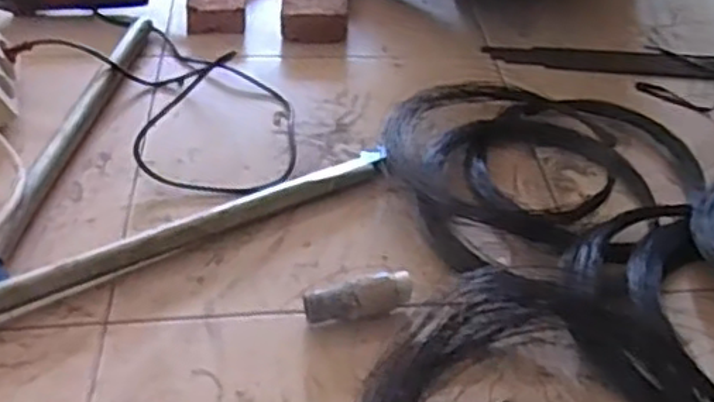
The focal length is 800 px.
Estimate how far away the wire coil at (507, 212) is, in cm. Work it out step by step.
Endpoints: (417, 209), (688, 147)
Actual size ≈ 34.6 cm
Apparent size = √((688 − 417)² + (209 − 147)²) = 278 px
Distance = focal length × actual size ÷ apparent size = 800 × 34.6 ÷ 278 = 99.6 cm
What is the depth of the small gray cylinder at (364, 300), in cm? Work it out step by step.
Endpoints: (303, 309), (412, 287)
Actual size ≈ 10.9 cm
Apparent size = √((412 − 303)² + (309 − 287)²) = 111 px
Distance = focal length × actual size ÷ apparent size = 800 × 10.9 ÷ 111 = 78.6 cm
